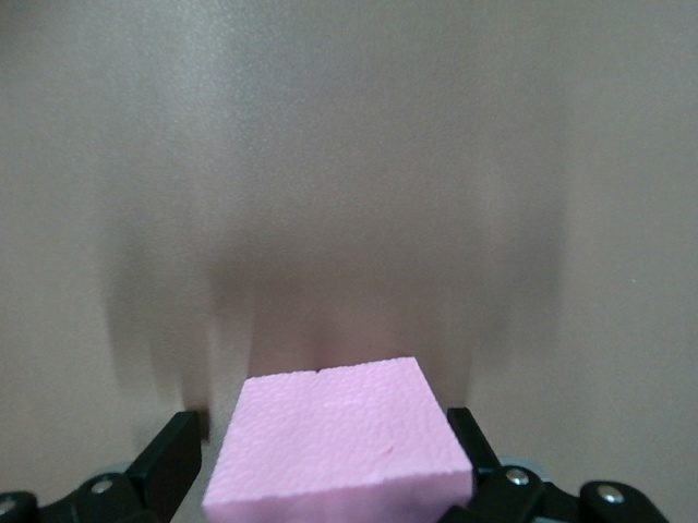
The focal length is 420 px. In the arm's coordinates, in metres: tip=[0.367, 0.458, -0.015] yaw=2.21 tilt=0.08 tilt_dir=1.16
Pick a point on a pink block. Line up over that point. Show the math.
Pink block: pixel (343, 444)
Going straight down, the gripper lands at: (323, 416)
Offset right in the image ≈ 0.006 m
Offset up in the image ≈ 0.023 m (measured parallel to the ground, though from here the point appears below the landing spot)
Image right, in the arm's axes = (cos(yaw), sin(yaw)) = (cos(2.21), sin(2.21)) = (-0.597, 0.803)
Image up, in the arm's axes = (-sin(yaw), cos(yaw)) = (-0.803, -0.597)
Move = offset right * image right + offset up * image up = 0.006 * (-0.597, 0.803) + 0.023 * (-0.803, -0.597) = (-0.022, -0.009) m
Goal = tip + move = (0.367, 0.458) + (-0.022, -0.009) = (0.345, 0.449) m
Length of the move = sqrt((-0.022)^2 + (-0.009)^2) = 0.024 m
Lined up to begin with (within 0.02 m)? 0.024 >= 0.02, so no
